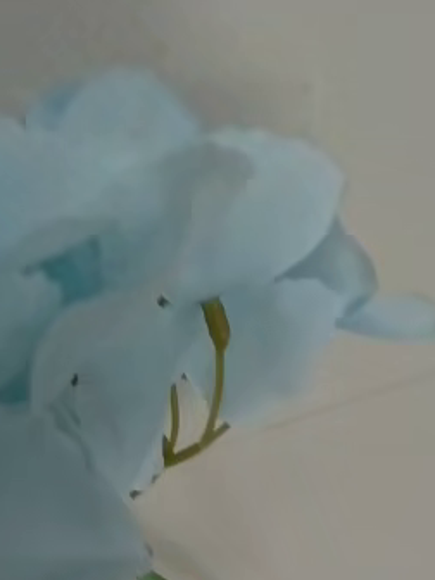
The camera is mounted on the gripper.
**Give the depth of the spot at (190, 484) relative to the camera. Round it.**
Around 19 cm

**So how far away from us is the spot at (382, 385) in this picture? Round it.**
Around 21 cm

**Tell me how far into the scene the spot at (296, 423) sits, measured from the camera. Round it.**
Around 20 cm

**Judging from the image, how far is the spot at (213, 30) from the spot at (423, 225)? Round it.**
Around 8 cm

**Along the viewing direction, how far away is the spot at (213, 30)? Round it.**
Around 15 cm

